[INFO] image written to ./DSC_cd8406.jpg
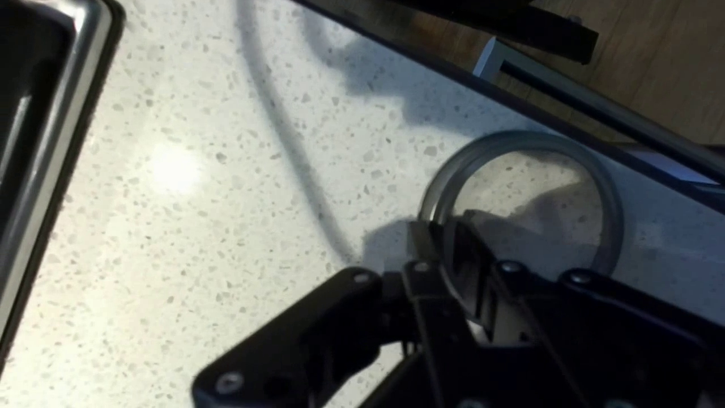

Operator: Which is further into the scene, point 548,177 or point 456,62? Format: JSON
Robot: {"result": "point 456,62"}
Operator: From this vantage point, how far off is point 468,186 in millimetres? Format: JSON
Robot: {"result_mm": 184}
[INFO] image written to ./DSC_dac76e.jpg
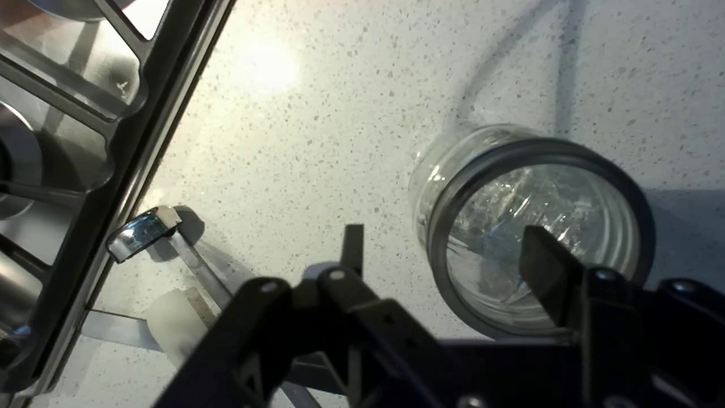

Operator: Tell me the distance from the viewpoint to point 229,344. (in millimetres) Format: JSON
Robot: {"result_mm": 93}
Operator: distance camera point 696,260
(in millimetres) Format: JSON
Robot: {"result_mm": 332}
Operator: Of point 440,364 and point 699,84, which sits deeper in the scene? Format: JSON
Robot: {"result": "point 699,84"}
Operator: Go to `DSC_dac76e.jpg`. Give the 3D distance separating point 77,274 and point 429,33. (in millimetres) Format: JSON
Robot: {"result_mm": 343}
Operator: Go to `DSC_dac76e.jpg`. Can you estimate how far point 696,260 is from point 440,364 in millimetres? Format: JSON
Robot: {"result_mm": 357}
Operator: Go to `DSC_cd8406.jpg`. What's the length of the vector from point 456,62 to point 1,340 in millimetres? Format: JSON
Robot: {"result_mm": 1055}
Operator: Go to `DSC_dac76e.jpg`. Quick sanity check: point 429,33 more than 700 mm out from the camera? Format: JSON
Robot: {"result": false}
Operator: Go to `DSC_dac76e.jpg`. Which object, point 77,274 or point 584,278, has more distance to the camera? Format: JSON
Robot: {"result": "point 77,274"}
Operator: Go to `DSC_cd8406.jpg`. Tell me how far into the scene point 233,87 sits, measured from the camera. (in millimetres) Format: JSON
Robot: {"result_mm": 167}
